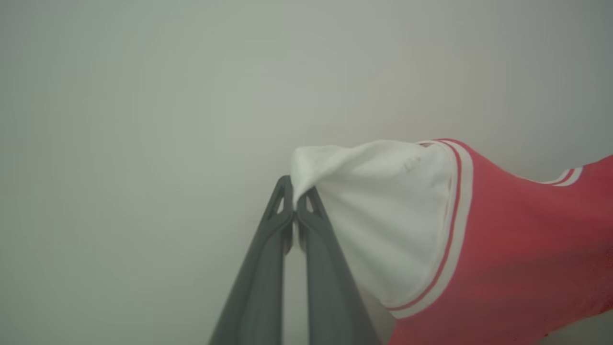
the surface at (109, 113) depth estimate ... 27.3 cm
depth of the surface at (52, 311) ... 34.2 cm
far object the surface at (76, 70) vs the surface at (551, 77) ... the surface at (551, 77)
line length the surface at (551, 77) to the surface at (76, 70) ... 59.6 cm
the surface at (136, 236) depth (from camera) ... 32.1 cm
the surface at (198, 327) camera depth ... 35.0 cm
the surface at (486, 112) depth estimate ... 30.5 cm
